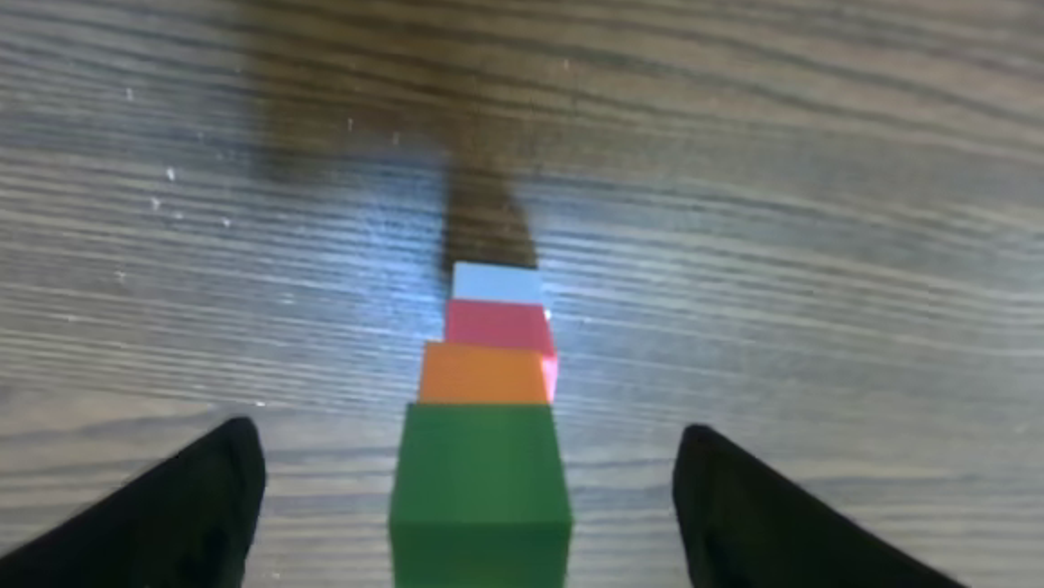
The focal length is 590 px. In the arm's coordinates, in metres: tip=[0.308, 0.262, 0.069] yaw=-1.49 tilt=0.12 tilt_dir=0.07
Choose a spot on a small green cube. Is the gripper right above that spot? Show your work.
Small green cube: pixel (480, 507)
Going straight down, the gripper lands at: (465, 450)
Gap right in the image ≈ 0.002 m
Gap up in the image ≈ 0.002 m
Image right, in the arm's axes = (cos(yaw), sin(yaw)) = (cos(-1.49), sin(-1.49)) = (0.081, -0.997)
Image up, in the arm's axes = (-sin(yaw), cos(yaw)) = (0.997, 0.081)
Move = gap right × image right + gap up × image up = 0.002 × (0.081, -0.997) + 0.002 × (0.997, 0.081) = (0.002, -0.002) m
Goal = tip + move = (0.308, 0.262) + (0.002, -0.002) = (0.310, 0.260) m
Distance to move = √(0.002² + (-0.002)²) = 0.003 m
Lined up (within 0.02 m)? 0.003 < 0.02, so yes
